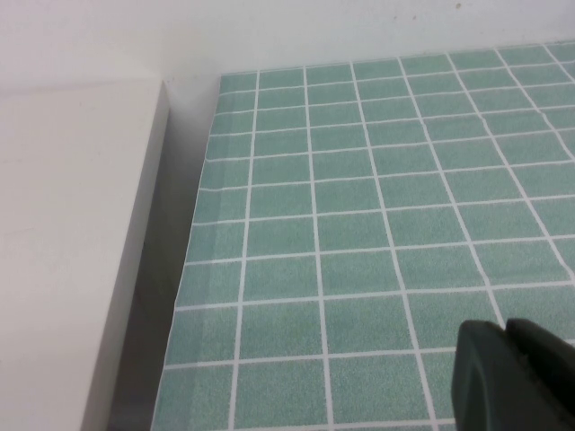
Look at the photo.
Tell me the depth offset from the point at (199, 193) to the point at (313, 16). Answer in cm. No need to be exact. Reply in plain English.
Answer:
Just about 11 centimeters.
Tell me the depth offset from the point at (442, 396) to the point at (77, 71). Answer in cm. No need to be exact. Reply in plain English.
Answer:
Just about 28 centimeters.
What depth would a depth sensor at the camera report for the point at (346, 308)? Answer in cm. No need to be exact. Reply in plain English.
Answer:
The camera is 32 centimeters from the point at (346, 308).
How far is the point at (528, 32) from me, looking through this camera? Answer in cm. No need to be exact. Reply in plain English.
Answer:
Close to 55 centimeters.
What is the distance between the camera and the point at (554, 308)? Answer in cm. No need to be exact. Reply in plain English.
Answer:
Somewhere near 30 centimeters.
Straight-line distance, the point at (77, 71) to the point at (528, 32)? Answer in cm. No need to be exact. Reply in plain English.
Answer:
approx 45 centimeters
